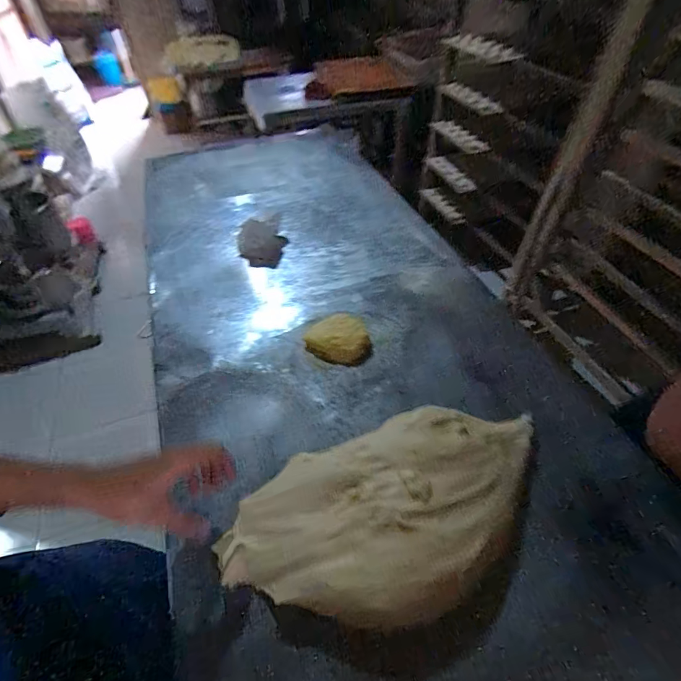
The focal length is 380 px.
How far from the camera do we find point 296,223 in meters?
0.914

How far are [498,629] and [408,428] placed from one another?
0.746 feet

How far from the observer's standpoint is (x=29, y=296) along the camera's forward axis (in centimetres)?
177.7

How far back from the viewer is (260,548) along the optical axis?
17.22 inches

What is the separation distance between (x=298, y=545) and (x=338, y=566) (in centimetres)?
5.1

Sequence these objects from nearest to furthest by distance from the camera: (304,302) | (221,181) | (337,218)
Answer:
(304,302) → (337,218) → (221,181)

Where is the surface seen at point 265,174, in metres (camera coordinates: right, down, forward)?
(-0.218, -0.483, 1.115)

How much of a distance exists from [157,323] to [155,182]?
0.646 meters

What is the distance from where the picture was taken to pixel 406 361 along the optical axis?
0.646 m

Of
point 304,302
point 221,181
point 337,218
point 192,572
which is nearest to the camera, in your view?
point 192,572

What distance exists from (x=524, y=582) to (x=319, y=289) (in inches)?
21.94

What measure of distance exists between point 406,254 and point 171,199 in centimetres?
69.0

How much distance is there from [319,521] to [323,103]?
200.4cm

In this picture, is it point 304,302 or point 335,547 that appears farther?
point 304,302

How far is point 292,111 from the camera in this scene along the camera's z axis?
204.3 cm

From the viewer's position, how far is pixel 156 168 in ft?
3.874

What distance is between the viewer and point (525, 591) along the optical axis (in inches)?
15.98

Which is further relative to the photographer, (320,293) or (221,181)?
(221,181)

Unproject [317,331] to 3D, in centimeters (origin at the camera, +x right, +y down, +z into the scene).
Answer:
(-3.9, -1.6, 66.4)

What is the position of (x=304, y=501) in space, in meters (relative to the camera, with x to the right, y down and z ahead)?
(-0.043, 0.193, 0.459)

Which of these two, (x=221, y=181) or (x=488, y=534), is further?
(x=221, y=181)

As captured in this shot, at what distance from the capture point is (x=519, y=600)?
40.1 centimetres

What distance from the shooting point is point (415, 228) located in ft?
2.983
